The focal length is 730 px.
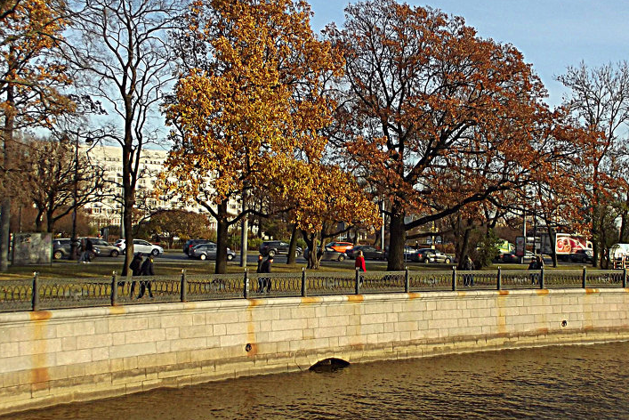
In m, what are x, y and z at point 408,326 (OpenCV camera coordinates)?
(2.98, 3.67, 22.91)

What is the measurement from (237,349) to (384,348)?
16.7 feet

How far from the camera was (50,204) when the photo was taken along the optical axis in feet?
169

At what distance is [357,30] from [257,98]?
9283mm

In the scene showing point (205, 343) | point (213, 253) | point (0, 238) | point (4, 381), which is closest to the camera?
point (4, 381)

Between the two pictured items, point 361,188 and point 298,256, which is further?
point 298,256

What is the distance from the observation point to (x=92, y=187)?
55.3 metres

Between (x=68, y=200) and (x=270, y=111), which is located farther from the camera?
(x=68, y=200)

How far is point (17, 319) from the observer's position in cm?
1596

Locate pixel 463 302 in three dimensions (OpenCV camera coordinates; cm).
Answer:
(498, 311, 2421)

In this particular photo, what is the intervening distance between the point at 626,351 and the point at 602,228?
2085cm

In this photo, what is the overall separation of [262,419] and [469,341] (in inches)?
412

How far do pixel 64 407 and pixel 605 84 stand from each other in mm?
40453

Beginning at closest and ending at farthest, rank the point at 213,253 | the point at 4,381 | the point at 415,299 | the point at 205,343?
the point at 4,381 → the point at 205,343 → the point at 415,299 → the point at 213,253

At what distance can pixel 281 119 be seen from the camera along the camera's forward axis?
2610 cm

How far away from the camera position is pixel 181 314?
18.7 meters

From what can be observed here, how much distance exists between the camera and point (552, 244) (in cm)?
4697

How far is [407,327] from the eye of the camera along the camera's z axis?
75.1ft

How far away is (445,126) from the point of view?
31561 mm

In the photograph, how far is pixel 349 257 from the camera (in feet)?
216

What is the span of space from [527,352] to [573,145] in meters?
11.1

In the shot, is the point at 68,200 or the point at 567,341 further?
the point at 68,200

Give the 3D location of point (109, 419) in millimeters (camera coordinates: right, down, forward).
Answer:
(-4310, 4425, 15565)
